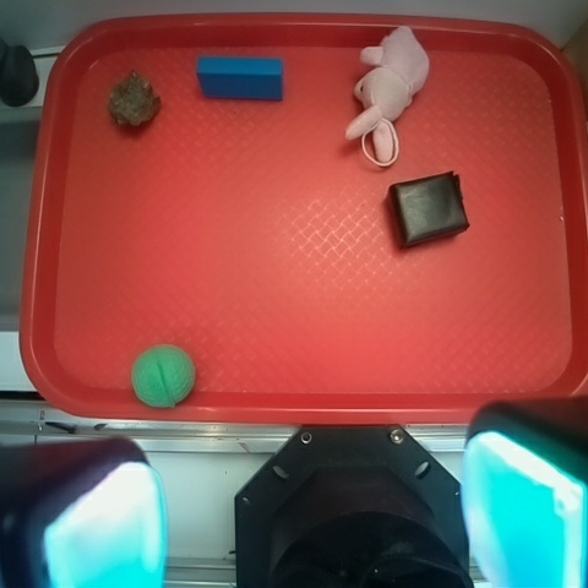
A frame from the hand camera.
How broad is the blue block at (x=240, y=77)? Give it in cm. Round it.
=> about 3 centimetres
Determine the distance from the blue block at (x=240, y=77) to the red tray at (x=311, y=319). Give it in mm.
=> about 195 millimetres
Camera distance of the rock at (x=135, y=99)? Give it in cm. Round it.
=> about 31 centimetres
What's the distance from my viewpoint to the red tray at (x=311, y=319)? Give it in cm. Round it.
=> about 31 centimetres
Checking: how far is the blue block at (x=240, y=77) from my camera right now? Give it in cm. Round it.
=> about 31 centimetres
